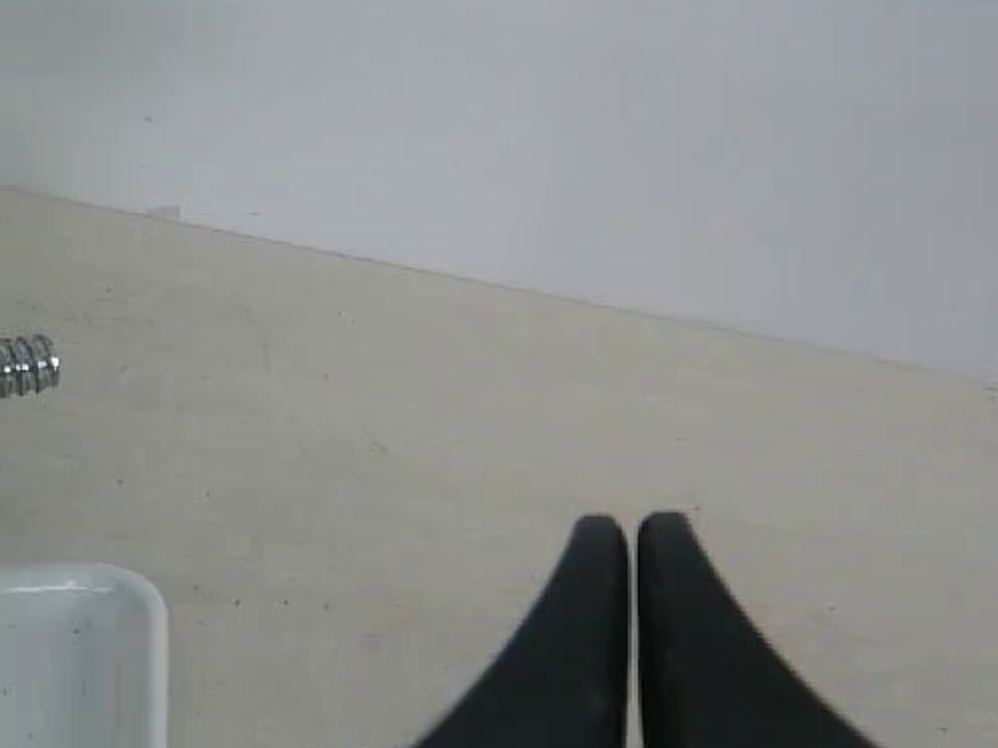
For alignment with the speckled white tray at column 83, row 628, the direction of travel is left.
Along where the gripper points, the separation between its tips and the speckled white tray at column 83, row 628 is 19 centimetres.
